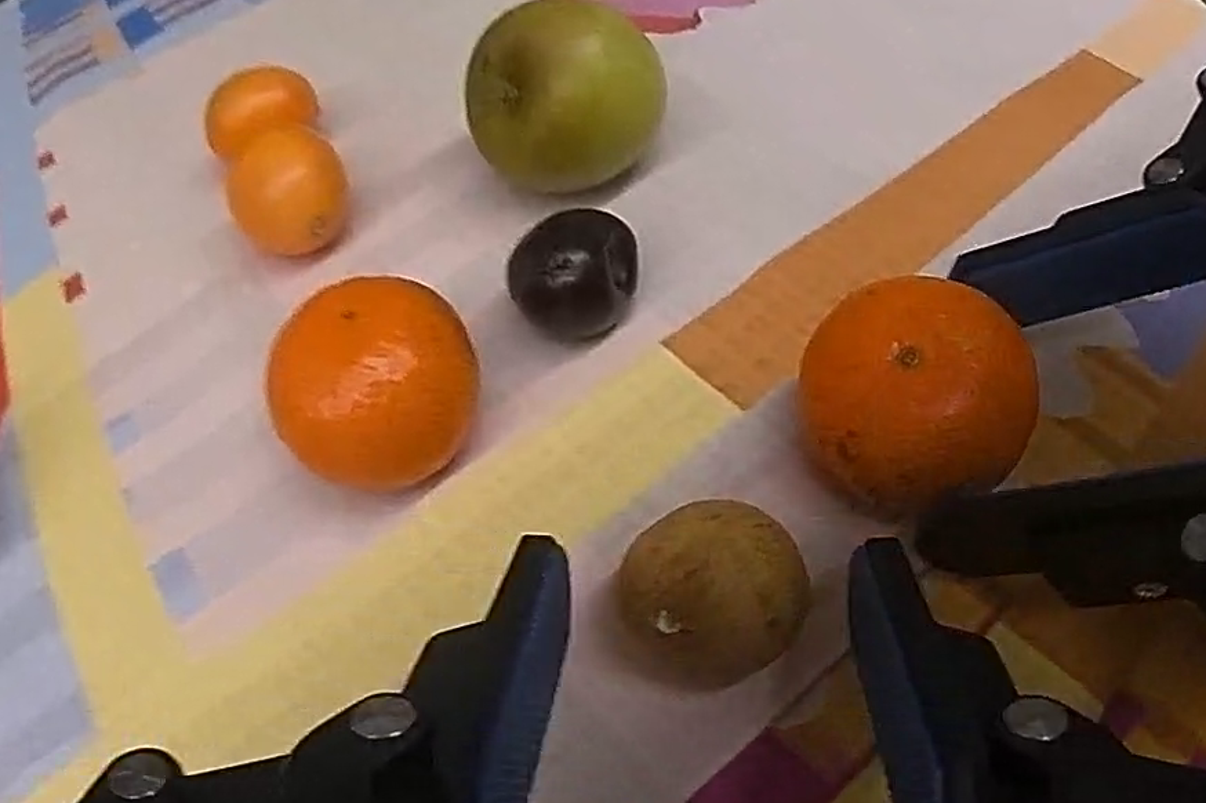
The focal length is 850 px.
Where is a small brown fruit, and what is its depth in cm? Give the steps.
Location: (714, 587)
Opposite edges: (635, 644), (792, 539)
Apparent size = √((792 - 635)² + (644 - 539)²) = 189 px
Real size ≈ 2.7 cm
Depth = focal length × real size / apparent size = 850 × 2.7 / 189 = 12.1 cm
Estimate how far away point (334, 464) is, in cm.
13.4
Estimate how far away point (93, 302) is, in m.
0.189
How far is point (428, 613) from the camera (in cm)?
13.5
